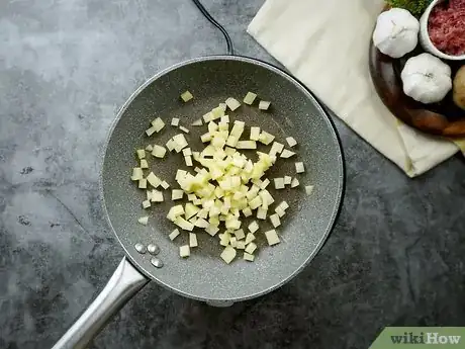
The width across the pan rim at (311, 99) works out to 11.0 inches.
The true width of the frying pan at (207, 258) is 11.1 inches.
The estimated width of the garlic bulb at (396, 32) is 2.1 inches.
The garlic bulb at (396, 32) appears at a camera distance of 44.2 inches.
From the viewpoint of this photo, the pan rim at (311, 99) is 44.8 inches away.
